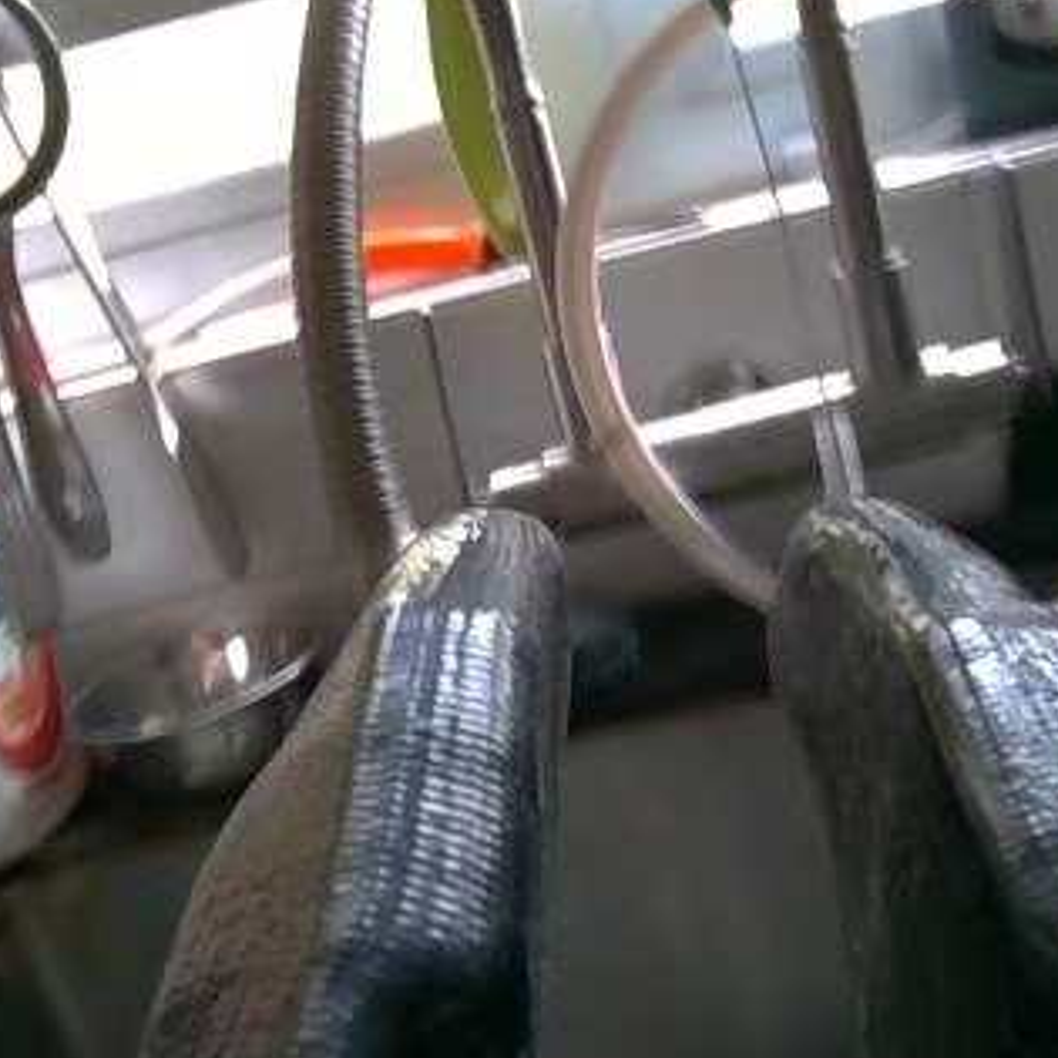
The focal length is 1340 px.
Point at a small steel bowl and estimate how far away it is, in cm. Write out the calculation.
Pixel: (189, 710)
Endpoints: (193, 633), (193, 790)
Size in the image = 790 - 633 = 157 px
Physical size ≈ 5.6 cm
Depth = focal length * physical size / size in the image = 1340 * 5.6 / 157 = 47.8 cm
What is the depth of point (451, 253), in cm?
49.5
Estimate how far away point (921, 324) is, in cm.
45.1
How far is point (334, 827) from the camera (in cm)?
6.2
